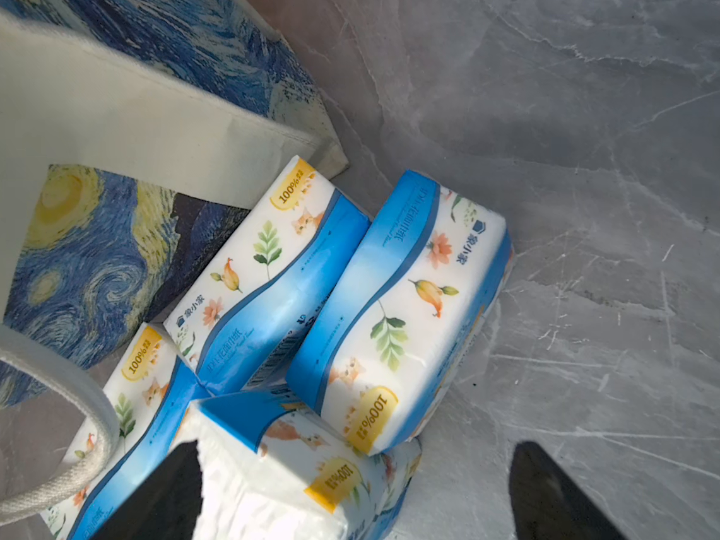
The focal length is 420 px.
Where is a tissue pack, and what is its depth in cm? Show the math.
Position in the image: (388, 341)
Endpoints: (337, 430), (469, 201)
Apparent span = √((469 - 337)² + (430 - 201)²) = 264 px
Physical span ≈ 12.9 cm
Depth = focal length × physical span / apparent span = 420 × 12.9 / 264 = 20.5 cm
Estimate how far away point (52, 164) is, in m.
0.196
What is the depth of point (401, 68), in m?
0.358
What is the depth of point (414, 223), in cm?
22.7
